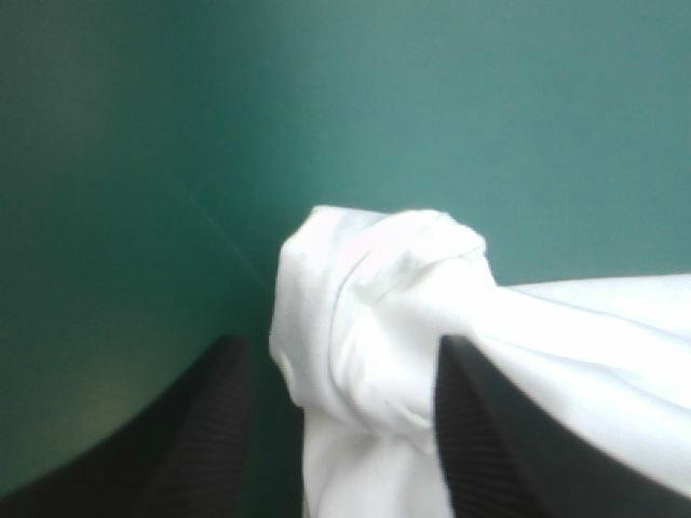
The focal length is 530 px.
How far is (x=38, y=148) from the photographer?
20.2 cm

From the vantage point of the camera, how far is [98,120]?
0.203 metres

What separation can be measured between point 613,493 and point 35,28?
232 millimetres

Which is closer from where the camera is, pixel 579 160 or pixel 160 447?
pixel 160 447

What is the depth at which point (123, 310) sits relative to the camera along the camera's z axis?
19.8 centimetres

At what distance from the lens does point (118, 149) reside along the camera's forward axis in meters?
0.202

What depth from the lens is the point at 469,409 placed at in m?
0.093

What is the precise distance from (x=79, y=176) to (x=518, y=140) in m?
0.164

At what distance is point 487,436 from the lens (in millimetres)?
84

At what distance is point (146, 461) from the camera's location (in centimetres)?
7.0

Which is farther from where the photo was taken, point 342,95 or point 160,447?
point 342,95

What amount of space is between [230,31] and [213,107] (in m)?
0.030

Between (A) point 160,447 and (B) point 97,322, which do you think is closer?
(A) point 160,447

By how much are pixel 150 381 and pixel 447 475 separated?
0.417ft

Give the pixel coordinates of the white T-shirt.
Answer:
(378, 313)

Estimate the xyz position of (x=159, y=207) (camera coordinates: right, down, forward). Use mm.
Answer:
(-68, -9, 200)

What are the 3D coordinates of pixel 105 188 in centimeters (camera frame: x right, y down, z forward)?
(-8.8, -1.7, 20.1)

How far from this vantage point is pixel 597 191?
197 mm
